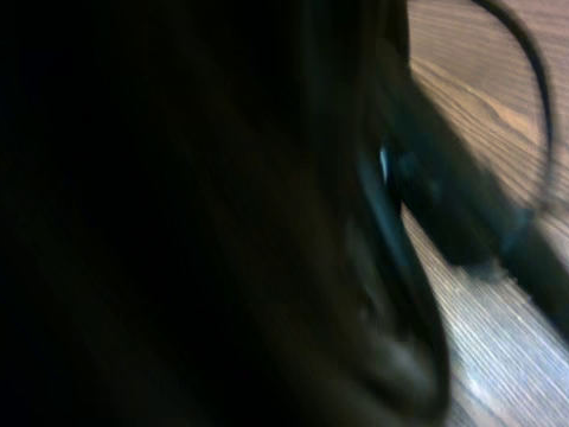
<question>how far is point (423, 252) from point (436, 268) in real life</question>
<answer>1.7cm</answer>
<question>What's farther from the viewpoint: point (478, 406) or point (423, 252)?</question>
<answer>point (423, 252)</answer>
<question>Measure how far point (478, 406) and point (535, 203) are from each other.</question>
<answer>14.5cm</answer>
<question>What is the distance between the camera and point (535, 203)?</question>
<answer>26.8cm</answer>
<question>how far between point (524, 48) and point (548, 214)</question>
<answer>15.3cm</answer>
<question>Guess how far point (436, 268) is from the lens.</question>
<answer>29.1cm</answer>
